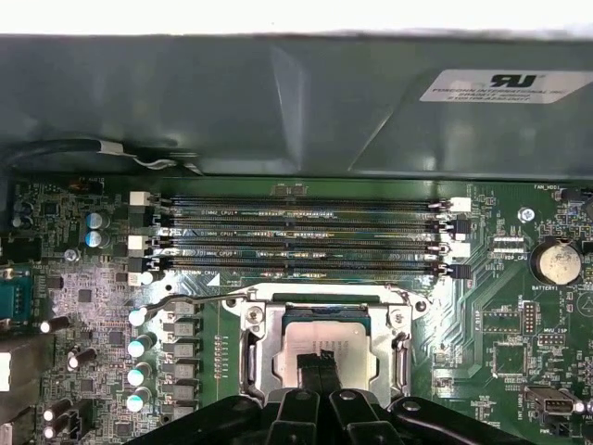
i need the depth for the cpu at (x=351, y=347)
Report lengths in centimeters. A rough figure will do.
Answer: about 18 centimeters
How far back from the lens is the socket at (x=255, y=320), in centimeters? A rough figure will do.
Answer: about 18 centimeters
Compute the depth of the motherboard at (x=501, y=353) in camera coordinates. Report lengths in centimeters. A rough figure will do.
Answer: about 18 centimeters
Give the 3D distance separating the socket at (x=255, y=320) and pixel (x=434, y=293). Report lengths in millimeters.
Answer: about 90 millimeters
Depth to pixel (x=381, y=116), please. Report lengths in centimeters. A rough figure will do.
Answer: about 10 centimeters
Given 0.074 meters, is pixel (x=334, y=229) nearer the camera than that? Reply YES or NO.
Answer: NO
